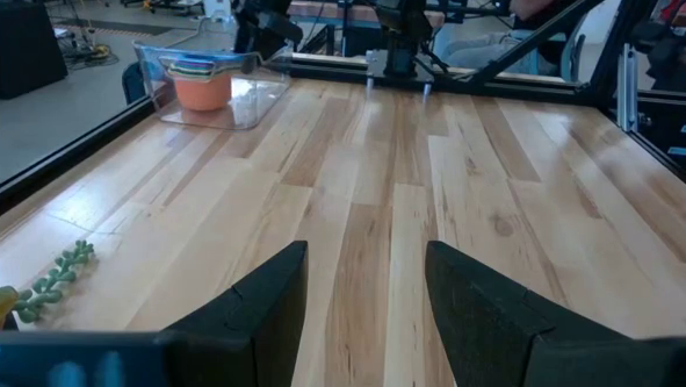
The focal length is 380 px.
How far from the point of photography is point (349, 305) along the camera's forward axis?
284mm

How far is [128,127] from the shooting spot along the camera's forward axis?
1.671 feet

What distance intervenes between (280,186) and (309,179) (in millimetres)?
35

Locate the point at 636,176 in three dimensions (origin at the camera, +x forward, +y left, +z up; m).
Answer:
(0.483, -0.377, 0.022)

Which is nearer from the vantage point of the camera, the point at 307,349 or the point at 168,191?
the point at 307,349

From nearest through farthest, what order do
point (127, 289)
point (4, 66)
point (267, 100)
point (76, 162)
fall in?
point (127, 289) → point (76, 162) → point (267, 100) → point (4, 66)

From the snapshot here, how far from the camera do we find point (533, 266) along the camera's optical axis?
330mm

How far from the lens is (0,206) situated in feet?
1.14

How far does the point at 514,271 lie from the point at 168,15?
4789mm

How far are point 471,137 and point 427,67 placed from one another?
22.8 centimetres

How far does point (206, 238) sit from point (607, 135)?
609 millimetres

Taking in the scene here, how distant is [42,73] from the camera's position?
2783mm

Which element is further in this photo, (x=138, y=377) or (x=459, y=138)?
(x=459, y=138)

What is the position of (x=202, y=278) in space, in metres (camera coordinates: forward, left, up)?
(0.298, 0.112, -0.068)

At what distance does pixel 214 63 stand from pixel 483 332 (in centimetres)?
47.7

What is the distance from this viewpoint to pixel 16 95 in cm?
262.1

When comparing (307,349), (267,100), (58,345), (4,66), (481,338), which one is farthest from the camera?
(4,66)

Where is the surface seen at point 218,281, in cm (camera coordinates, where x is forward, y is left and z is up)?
(29.5, 9.8, -7.0)

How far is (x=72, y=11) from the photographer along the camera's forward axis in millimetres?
3810

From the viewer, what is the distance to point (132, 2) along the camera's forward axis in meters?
4.35

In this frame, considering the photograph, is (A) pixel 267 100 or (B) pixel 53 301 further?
(A) pixel 267 100

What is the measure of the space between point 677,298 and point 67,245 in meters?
0.51

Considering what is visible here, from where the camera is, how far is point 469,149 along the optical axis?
1.694 ft
